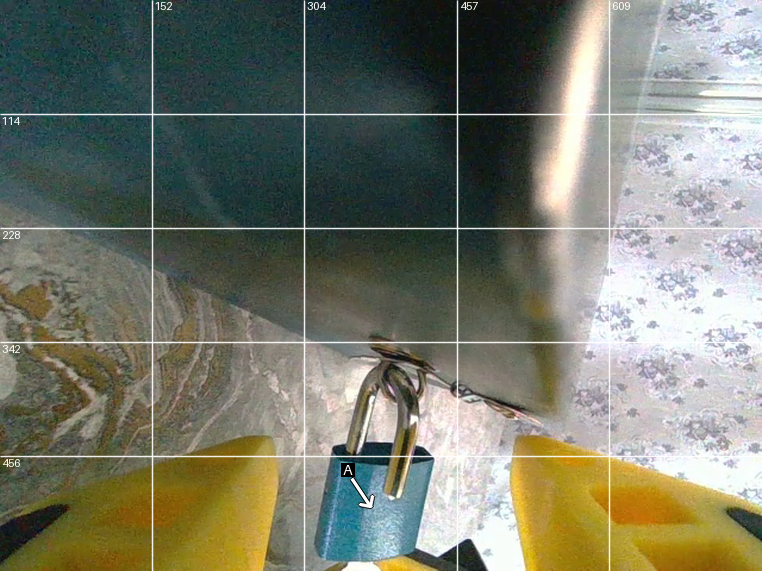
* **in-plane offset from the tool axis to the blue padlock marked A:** Left 4 mm / down 16 mm
